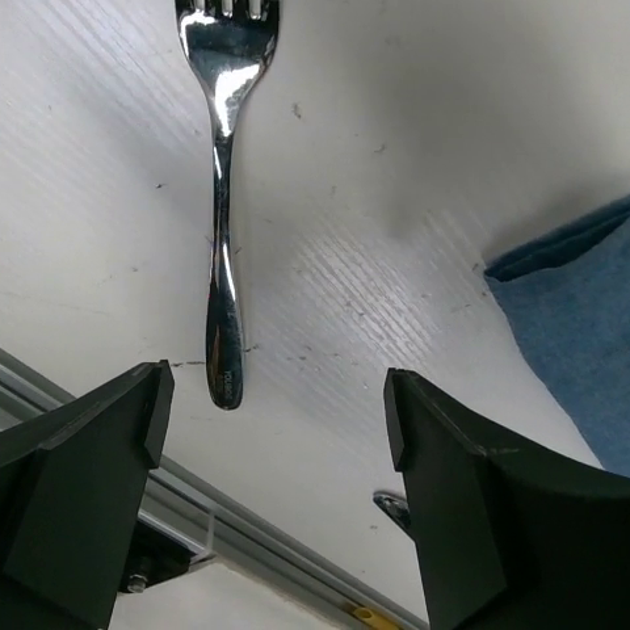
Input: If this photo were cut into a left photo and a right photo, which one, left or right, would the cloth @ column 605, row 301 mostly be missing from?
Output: left
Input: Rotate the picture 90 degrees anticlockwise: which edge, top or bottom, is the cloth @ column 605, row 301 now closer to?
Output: top
